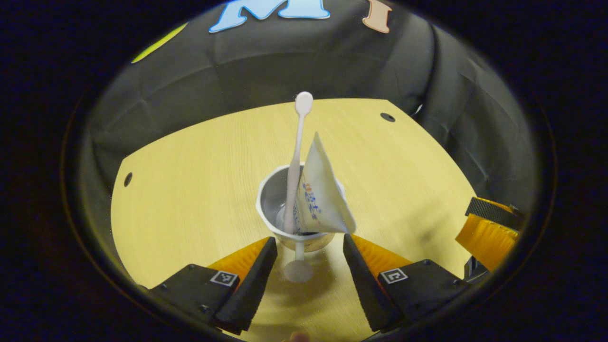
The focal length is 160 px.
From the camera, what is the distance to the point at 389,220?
194mm

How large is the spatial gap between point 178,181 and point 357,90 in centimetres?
59.5

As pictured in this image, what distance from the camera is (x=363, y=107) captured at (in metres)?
0.376

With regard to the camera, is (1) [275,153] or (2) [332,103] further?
(2) [332,103]

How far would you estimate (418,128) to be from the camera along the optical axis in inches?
13.65

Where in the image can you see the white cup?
[271, 201]

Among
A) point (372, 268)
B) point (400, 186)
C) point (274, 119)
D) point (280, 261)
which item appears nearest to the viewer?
point (372, 268)

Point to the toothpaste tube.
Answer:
[320, 199]

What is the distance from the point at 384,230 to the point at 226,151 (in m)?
0.306

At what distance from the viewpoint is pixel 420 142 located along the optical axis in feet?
1.003

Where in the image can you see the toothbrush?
[295,156]

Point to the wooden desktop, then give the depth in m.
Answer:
[189,190], 0.205 m

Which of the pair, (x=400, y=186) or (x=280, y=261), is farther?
(x=400, y=186)

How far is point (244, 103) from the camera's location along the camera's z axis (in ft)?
1.342

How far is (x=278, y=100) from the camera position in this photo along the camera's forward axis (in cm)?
43.8

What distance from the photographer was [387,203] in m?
0.211

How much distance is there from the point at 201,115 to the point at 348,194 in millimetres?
499

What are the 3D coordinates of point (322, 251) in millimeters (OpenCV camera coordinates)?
(22, 112, 173)

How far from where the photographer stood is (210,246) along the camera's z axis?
0.528 feet

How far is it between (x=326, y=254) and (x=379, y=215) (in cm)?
9.9

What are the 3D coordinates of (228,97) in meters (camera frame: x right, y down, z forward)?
(-0.237, -0.273, 0.367)
